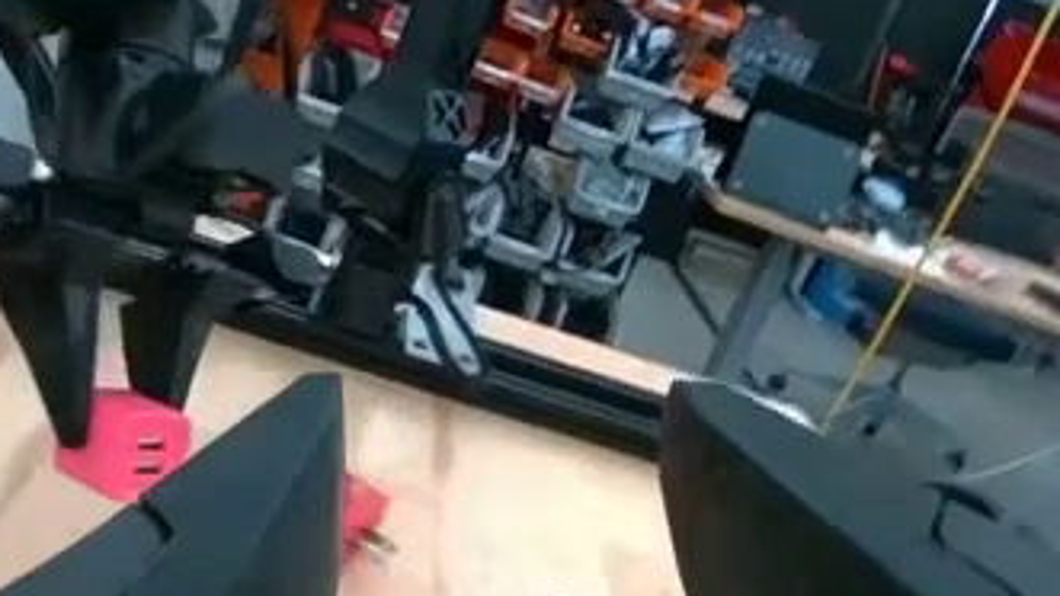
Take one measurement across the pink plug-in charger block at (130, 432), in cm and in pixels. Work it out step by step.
Physical size ≈ 3.7 cm
Opposite edges: (102, 490), (148, 398)
Size in pixels = √((148 - 102)² + (490 - 398)²) = 103 px
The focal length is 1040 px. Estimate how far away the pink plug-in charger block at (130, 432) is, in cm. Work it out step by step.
Depth = focal length × physical size / size in pixels = 1040 × 3.7 / 103 = 37.4 cm
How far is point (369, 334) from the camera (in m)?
0.663
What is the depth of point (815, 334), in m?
3.767
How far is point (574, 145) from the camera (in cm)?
230.1
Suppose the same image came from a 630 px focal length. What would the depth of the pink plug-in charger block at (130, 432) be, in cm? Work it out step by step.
Depth = focal length × physical size / size in pixels = 630 × 3.7 / 103 = 22.6 cm
